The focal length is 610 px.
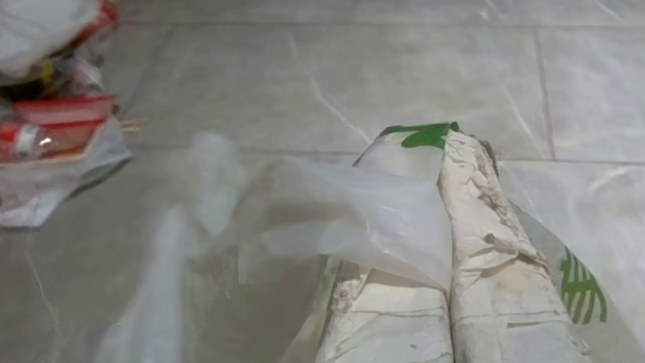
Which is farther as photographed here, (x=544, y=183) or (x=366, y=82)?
(x=366, y=82)

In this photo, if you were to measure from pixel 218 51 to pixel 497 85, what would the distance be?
599 mm

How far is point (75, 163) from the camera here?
107.3 centimetres

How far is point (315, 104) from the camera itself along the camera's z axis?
1192 mm

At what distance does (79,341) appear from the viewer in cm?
89.0

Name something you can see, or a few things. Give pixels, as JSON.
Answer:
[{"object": "trash bag", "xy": [262, 246]}]

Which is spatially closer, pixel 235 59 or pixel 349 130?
pixel 349 130

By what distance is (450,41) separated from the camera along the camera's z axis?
1284mm

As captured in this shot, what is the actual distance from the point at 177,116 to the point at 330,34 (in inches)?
15.04

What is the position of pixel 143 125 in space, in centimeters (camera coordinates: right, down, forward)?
(-33.8, -10.6, 120.3)

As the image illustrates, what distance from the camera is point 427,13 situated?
4.489 feet

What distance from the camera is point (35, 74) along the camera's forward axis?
1188 mm

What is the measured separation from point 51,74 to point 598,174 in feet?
3.311

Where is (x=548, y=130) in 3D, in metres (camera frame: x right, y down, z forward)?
(0.407, -0.091, 1.069)

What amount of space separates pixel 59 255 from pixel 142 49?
0.557m

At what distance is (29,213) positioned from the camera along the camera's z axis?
106.0 cm

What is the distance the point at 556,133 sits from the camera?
3.487 ft

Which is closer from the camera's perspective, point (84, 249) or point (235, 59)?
point (84, 249)
